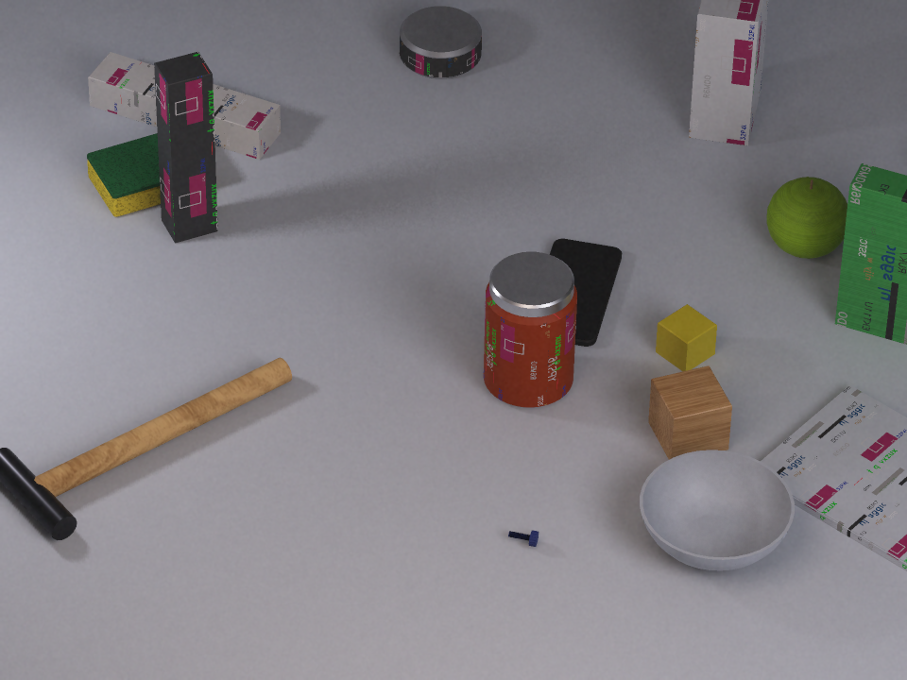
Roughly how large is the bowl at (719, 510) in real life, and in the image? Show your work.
True size ≈ 13.8 cm
Edges: (641, 510), (794, 510)
Apparent size = 794 − 641 = 153 px
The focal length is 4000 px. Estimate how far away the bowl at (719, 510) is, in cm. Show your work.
Distance from the camera = focal length × true size ÷ apparent size = 4000 × 13.8 ÷ 153 = 360.8 cm
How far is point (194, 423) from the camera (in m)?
3.706
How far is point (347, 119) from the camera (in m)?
4.058
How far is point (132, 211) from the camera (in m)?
3.943
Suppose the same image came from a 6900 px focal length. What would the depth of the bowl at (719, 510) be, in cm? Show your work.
Distance from the camera = focal length × true size ÷ apparent size = 6900 × 13.8 ÷ 153 = 622.4 cm
